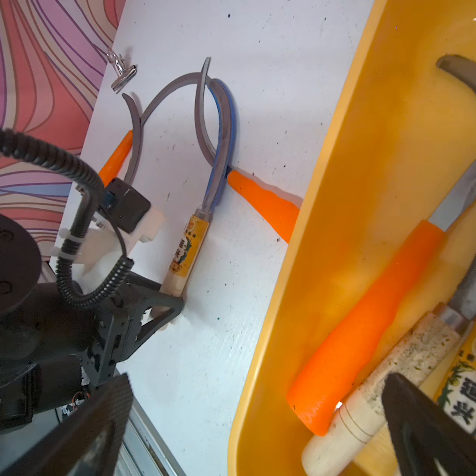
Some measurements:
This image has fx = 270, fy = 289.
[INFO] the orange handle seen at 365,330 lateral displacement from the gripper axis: Right: 6.6 centimeters
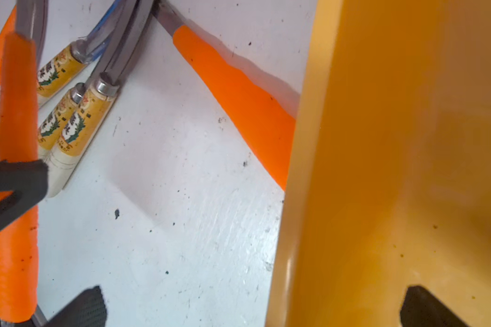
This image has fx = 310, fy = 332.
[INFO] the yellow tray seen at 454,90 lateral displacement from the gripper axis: Right: 8.0 centimeters
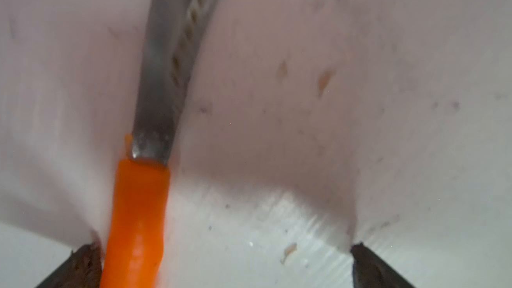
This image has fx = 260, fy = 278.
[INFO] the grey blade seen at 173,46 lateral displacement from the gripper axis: Left: 1.2 centimeters
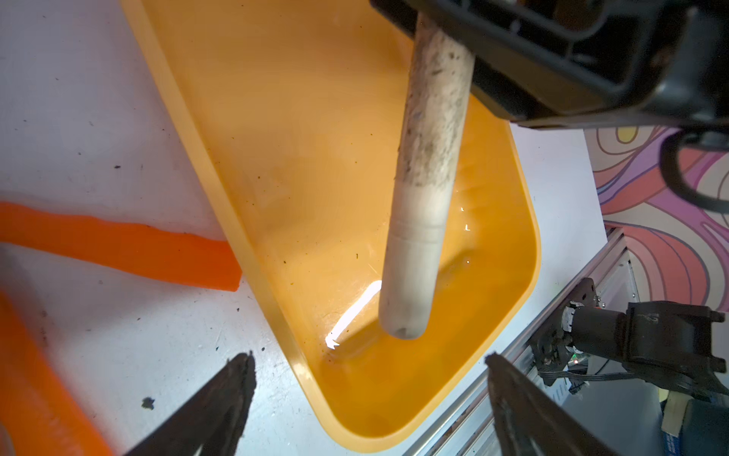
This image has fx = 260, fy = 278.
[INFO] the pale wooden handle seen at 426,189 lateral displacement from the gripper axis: Right: 2.3 centimeters
